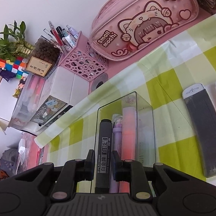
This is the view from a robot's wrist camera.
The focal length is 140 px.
[request] How far into the scene is the spot at <35, 10>, counting from the camera? Roughly is fine.
[reply] ~10 inches
[request] If I'm looking through this camera, how far away is the pink pouch @ <143, 23>? Roughly is fine.
[reply] ~8 inches
[request] Give me the range from the camera to the grey case @ <205, 129>. Roughly is fine.
[reply] ~5 inches
